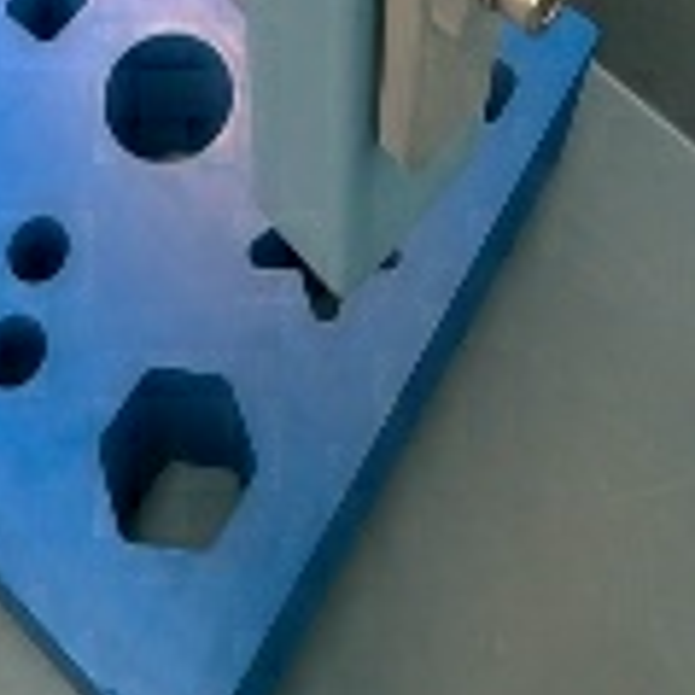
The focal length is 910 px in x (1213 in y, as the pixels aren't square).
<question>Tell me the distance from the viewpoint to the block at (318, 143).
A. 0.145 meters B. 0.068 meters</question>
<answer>A</answer>
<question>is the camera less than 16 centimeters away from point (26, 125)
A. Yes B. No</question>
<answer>B</answer>
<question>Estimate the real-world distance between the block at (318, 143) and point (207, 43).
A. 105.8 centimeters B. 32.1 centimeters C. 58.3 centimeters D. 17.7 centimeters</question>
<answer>D</answer>
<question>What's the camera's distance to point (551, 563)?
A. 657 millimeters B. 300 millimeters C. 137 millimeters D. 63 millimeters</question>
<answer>B</answer>
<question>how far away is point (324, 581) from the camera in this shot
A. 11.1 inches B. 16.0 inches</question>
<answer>A</answer>
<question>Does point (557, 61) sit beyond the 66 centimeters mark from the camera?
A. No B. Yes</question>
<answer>A</answer>
